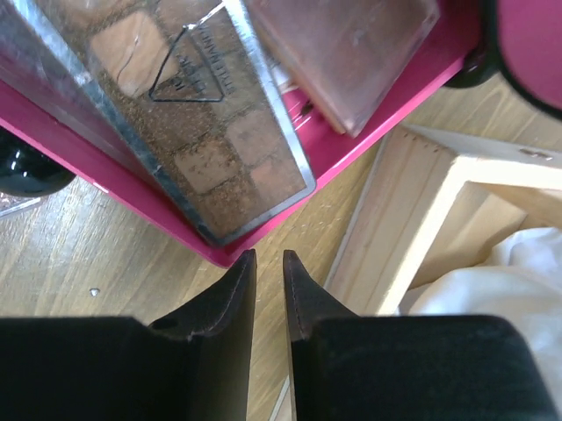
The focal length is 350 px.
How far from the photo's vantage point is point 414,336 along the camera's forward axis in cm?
3.3

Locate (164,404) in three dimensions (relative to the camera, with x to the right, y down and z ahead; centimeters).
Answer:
(-1.6, 2.6, 4.7)

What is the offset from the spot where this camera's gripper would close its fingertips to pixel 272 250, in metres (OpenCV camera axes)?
(-0.001, 0.004, 0.069)

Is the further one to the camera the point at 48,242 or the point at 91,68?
the point at 48,242

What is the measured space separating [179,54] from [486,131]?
232 millimetres

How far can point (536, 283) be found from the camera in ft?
0.814

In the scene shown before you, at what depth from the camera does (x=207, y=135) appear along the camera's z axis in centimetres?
11.4

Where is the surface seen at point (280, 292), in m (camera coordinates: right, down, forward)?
(-0.002, 0.057, 0.243)

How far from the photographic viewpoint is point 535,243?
312 mm

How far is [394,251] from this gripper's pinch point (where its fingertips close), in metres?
0.088

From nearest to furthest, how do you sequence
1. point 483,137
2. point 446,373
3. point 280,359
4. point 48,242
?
1. point 446,373
2. point 48,242
3. point 483,137
4. point 280,359

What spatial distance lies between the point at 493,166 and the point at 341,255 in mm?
109

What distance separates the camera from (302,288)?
0.099 meters

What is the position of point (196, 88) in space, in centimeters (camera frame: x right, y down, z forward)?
(-2.7, -3.8, 10.5)

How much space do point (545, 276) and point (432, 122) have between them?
154 mm

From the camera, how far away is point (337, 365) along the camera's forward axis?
0.103 ft

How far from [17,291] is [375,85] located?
18.7 cm

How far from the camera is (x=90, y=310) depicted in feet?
0.600

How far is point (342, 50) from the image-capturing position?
0.129 metres

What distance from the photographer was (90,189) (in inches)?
5.90

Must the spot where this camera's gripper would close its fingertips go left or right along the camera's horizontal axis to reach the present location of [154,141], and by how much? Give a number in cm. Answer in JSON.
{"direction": "left", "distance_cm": 3.5}

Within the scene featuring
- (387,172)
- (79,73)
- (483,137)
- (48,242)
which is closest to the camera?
(79,73)

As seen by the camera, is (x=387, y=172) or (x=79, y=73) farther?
(x=387, y=172)

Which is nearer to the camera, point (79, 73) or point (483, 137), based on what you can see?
point (79, 73)

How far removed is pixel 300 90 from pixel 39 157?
9.9cm

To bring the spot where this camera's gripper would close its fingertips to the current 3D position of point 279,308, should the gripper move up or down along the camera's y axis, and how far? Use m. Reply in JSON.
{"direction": "down", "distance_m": 0.050}

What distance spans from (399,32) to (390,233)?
0.355 feet
